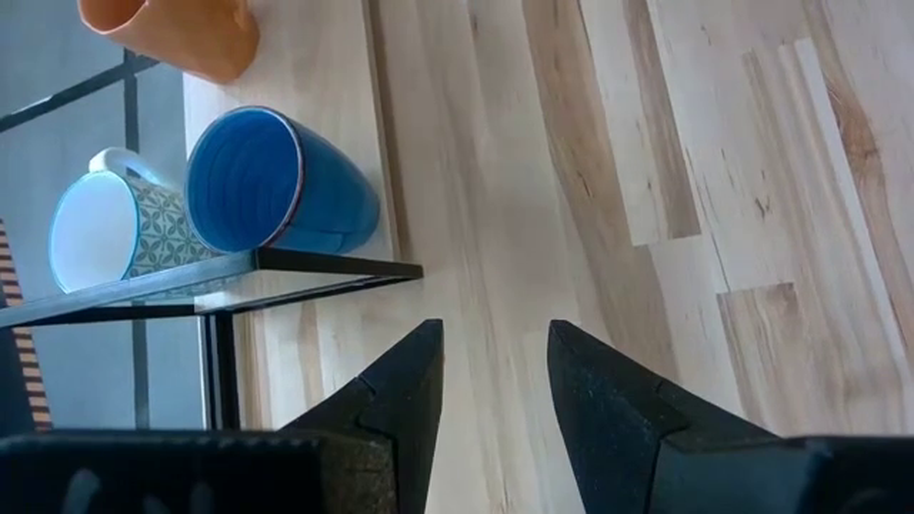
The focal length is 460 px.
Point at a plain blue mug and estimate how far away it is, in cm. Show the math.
Pixel: (276, 183)
Edges: (186, 179), (370, 181)
Apparent size = √((370 − 186)² + (181 − 179)²) = 184 px
True size ≈ 11.3 cm
Distance from the camera = focal length × true size / apparent size = 460 × 11.3 / 184 = 28.2 cm
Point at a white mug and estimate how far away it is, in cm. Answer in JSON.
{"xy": [114, 229], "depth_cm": 28.7}
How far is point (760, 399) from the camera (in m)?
0.283
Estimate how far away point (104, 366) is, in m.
1.699
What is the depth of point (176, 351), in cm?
157.9
